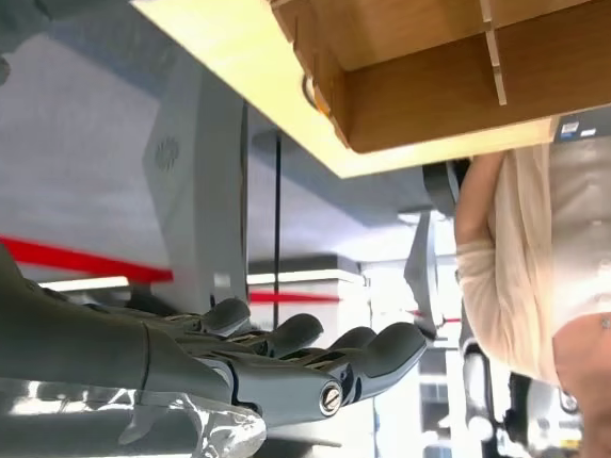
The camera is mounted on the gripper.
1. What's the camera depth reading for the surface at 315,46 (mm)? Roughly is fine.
277
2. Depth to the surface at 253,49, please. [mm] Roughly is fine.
421
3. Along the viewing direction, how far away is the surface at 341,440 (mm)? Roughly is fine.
5377
